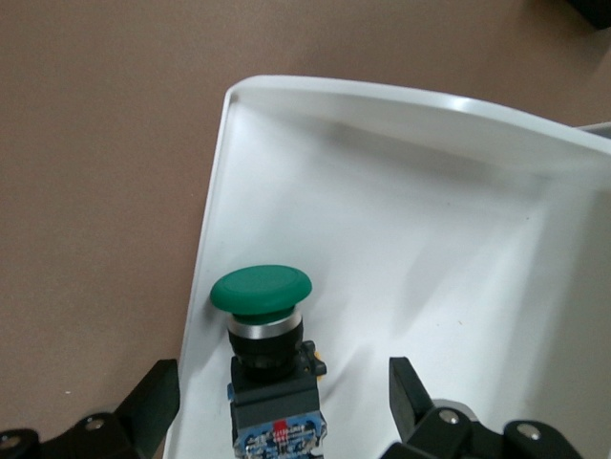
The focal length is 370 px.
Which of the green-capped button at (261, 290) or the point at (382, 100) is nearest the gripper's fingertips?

green-capped button

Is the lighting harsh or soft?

The lighting is fairly soft, with gentle shadows inside the white container.

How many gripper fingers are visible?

Two

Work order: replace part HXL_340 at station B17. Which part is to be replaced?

The part to be replaced is HXL_340.

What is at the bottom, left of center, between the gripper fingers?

It is a push-button switch with a green mushroom-shaped cap.

